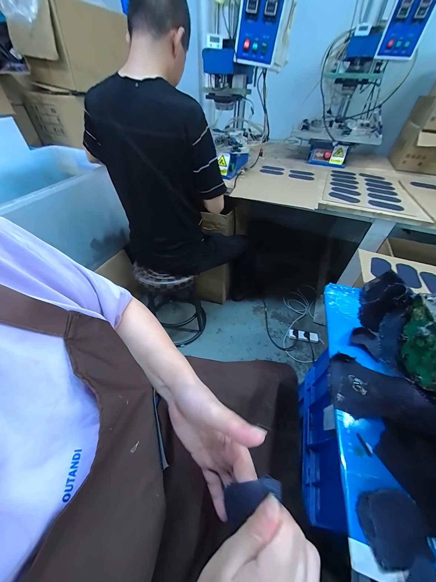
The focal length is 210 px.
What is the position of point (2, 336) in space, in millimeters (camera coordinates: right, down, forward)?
(-160, 33, 156)

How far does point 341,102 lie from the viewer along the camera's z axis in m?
1.32

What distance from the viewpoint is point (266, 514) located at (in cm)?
17.9

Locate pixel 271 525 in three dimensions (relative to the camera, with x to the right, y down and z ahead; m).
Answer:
(0.044, 0.193, 0.174)

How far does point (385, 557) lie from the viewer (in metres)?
0.23

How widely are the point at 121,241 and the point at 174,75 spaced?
0.76 metres

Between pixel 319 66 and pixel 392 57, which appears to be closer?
pixel 392 57

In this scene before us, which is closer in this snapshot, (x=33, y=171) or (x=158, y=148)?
(x=158, y=148)

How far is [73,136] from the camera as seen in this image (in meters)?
1.11

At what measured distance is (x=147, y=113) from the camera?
1.988 feet

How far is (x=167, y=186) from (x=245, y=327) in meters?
0.91

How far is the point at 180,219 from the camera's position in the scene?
2.689ft

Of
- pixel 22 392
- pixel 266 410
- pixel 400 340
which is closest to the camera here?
pixel 22 392

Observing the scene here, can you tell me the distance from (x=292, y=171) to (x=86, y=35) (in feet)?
3.58

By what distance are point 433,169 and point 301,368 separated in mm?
1331

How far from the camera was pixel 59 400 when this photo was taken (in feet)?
0.53

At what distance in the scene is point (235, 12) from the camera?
0.76m

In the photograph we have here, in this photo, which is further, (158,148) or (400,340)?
(158,148)

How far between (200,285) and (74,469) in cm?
126.9

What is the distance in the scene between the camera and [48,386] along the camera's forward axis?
6.38 inches

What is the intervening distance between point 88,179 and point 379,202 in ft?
4.11

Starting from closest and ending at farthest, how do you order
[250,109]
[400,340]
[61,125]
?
[400,340] → [250,109] → [61,125]

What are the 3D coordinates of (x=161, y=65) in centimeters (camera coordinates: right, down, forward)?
(-16.0, -63.3, 59.4)
